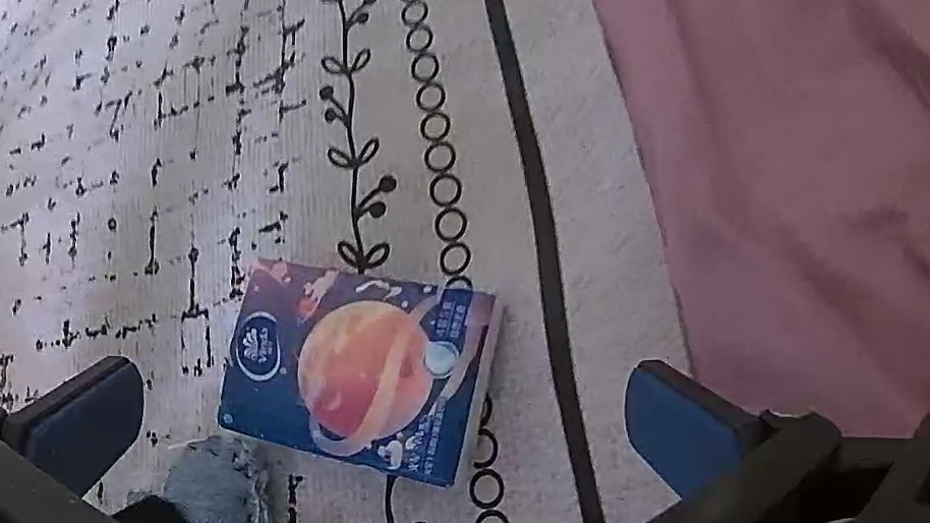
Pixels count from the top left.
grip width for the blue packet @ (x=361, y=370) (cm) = 4.9
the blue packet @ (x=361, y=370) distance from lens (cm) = 19.1
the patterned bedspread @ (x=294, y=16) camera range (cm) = 29.5
